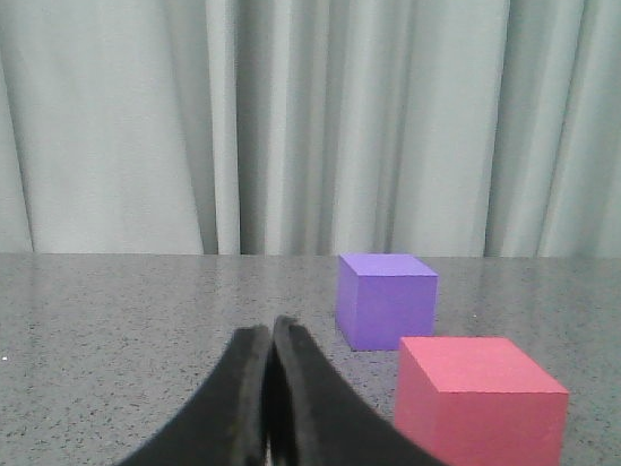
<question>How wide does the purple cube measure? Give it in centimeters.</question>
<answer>8.2 cm</answer>
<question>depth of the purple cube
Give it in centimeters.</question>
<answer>41.1 cm</answer>
